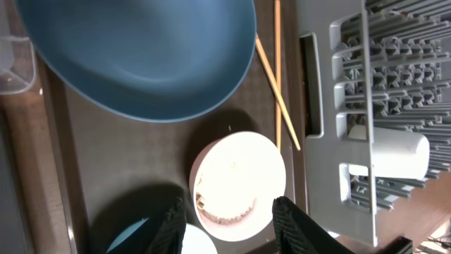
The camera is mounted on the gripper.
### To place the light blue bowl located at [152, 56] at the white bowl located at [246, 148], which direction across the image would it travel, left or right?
right

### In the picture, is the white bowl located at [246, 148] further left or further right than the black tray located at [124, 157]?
right

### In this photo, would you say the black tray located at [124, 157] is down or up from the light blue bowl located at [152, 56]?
down

